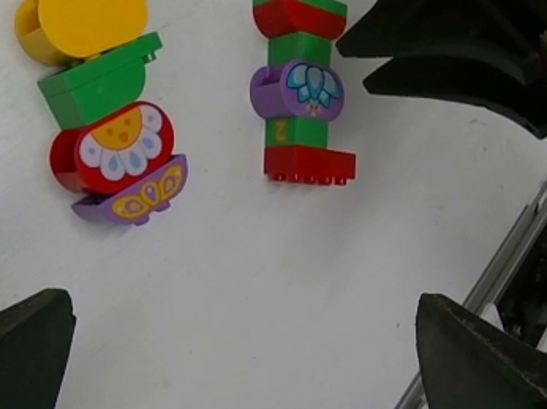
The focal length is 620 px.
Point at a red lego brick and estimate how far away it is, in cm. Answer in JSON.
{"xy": [286, 163], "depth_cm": 42.7}
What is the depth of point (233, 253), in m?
0.429
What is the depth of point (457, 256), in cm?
62.4
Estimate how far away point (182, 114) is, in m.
0.395
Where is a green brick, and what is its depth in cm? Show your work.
Location: (283, 131)
Edge pixels: (266, 132), (328, 132)
Size in pixels = 328 - 266 = 62 px
Actual size: about 4.3 cm
Depth = focal length * actual size / size in pixels = 620 * 4.3 / 62 = 43.0 cm
